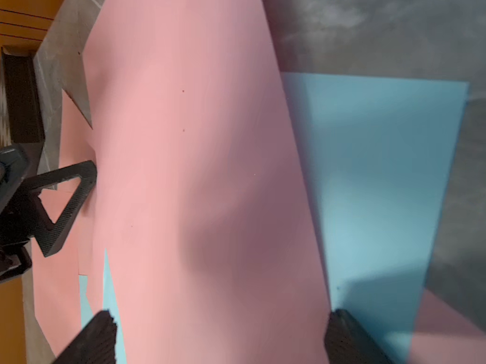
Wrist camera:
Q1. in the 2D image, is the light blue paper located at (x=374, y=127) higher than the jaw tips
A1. yes

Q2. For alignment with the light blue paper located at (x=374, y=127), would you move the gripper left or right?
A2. right

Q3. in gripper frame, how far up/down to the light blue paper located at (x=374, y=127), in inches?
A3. up 2.1

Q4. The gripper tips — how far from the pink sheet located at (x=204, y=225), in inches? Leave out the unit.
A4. 2.3

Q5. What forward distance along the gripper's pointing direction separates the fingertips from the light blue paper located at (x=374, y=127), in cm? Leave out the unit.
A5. 2.0

